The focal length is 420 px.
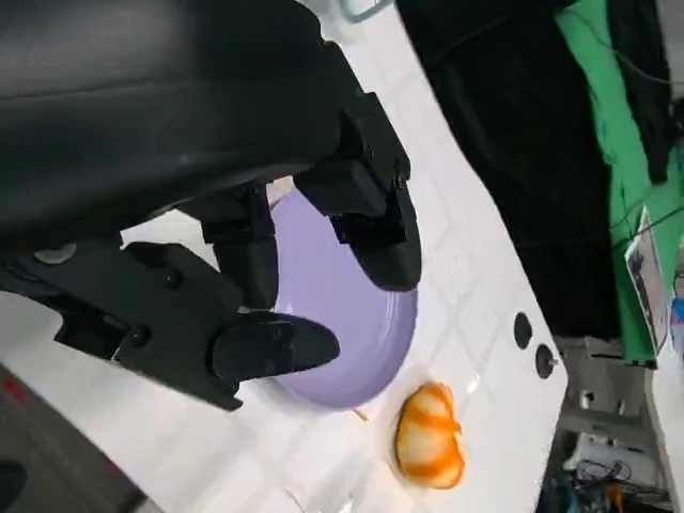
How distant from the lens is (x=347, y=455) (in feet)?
1.25

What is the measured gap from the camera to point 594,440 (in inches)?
70.38

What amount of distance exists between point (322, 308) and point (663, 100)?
3.556 feet

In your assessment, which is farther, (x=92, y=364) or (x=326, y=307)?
(x=326, y=307)

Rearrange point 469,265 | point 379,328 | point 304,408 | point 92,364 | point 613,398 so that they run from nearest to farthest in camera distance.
point 92,364
point 304,408
point 379,328
point 469,265
point 613,398

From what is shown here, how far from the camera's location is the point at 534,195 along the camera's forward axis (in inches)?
32.66

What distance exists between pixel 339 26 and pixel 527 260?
0.66m

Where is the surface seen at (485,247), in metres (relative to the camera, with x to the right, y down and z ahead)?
(0.197, -0.015, 0.601)

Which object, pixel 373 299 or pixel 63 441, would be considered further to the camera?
pixel 63 441

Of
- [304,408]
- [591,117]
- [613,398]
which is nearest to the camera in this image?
[304,408]

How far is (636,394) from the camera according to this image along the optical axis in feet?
7.17

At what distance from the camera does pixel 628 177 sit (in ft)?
2.66

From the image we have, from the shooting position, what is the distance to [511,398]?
1.973 feet

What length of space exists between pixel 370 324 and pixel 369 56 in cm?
30.0

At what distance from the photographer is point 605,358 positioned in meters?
0.92

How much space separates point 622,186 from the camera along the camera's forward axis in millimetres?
784

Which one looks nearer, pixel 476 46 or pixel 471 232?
pixel 471 232

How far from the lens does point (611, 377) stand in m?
2.14

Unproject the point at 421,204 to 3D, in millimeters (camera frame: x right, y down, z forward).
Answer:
(88, -64, 505)

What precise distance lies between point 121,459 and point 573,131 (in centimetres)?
80.3

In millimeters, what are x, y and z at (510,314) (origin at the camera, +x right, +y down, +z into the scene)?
(243, 85, 628)

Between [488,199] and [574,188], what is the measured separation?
0.27 meters

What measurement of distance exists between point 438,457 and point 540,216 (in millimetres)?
600
